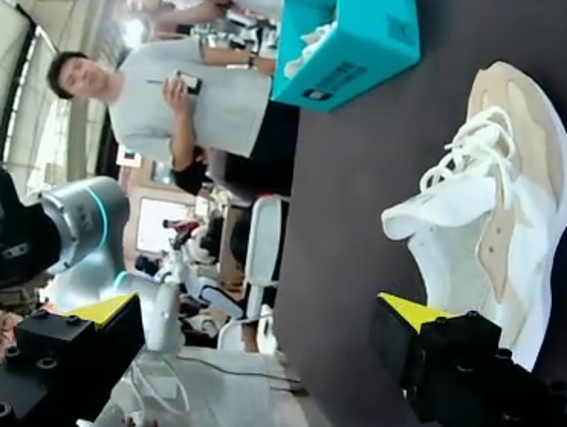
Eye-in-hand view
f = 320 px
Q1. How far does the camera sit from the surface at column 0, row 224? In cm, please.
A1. 18.7cm

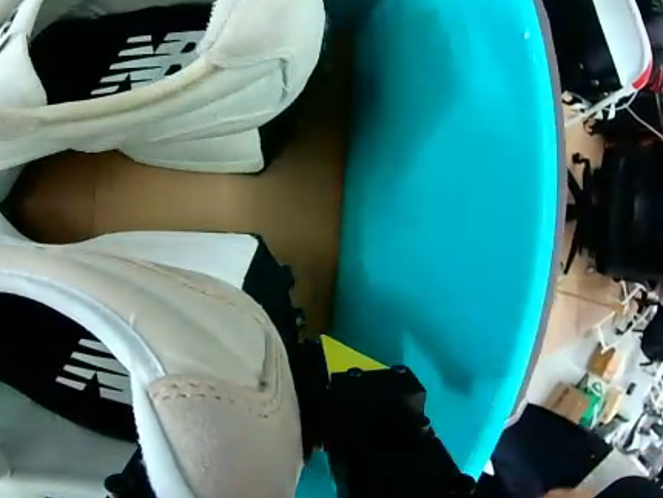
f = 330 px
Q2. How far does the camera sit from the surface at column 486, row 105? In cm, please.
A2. 7.6cm

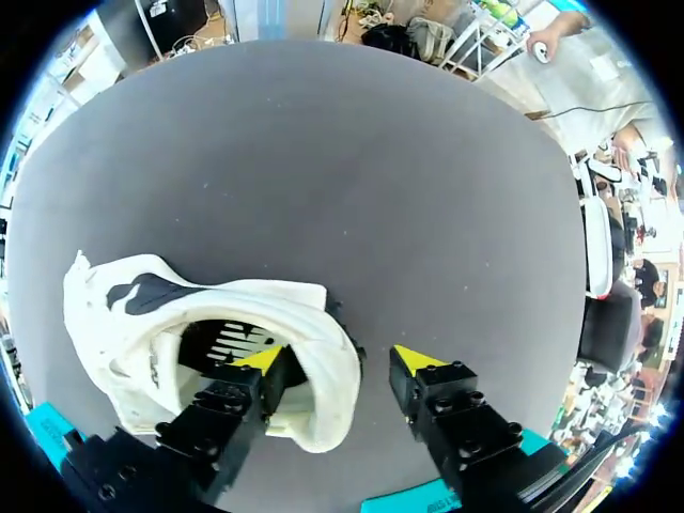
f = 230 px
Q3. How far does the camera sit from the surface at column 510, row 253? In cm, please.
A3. 23.0cm

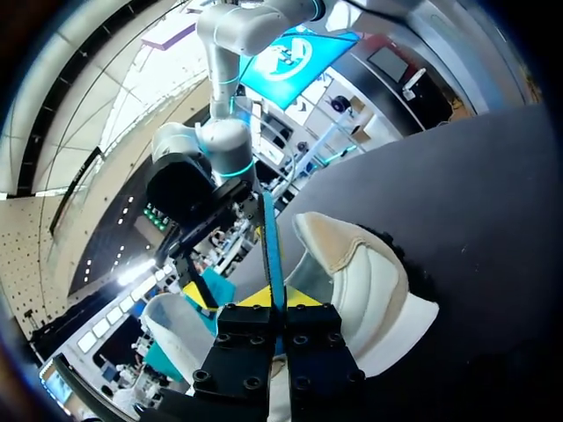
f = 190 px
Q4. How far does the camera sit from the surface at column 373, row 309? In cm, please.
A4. 8.4cm

